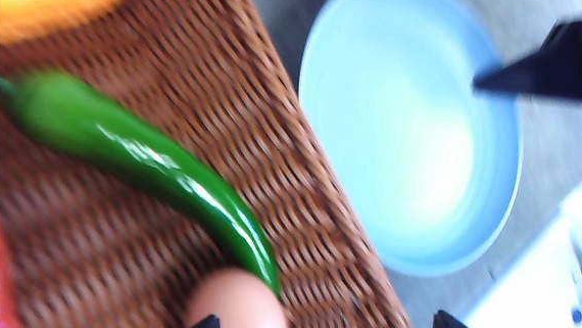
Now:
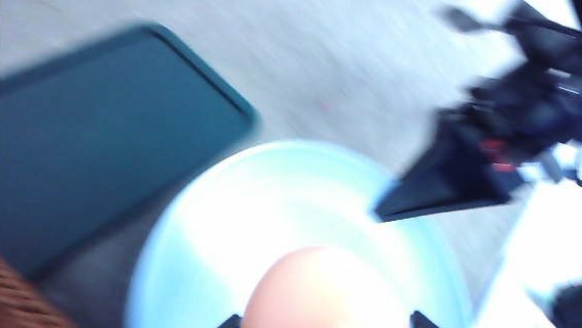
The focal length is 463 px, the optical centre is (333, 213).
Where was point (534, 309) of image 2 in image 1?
[573, 257]
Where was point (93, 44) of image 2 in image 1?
out of view
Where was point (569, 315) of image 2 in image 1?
out of view
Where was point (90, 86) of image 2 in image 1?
out of view
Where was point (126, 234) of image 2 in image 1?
[281, 3]
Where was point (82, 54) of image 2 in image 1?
out of view
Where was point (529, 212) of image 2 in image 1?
out of view
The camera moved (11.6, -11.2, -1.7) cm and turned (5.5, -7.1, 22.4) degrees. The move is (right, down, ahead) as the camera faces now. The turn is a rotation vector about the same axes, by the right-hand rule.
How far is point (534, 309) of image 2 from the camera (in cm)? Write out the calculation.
Same point in image 1: (573, 257)
Lens distortion: small
Corrected for the turn = (573, 257) rotated by (-5.5, 7.1, -22.4) degrees = (659, 191)
Disparity in x = 659 - 534 = 125 px
Pixels from centre = 659 - 333 = 326 px
Depth = (focal length × move right - pixels from centre × move ahead) / disparity = (463 × 11.6 - 326 × (-1.7)) / 125 = (5370.8 - (-554.2)) / 125 = 5925 / 125 = 47.4 cm
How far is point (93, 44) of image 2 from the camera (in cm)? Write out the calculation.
Same point in image 1: out of view, so can't triangulate
Depth ≈ 43.1 cm
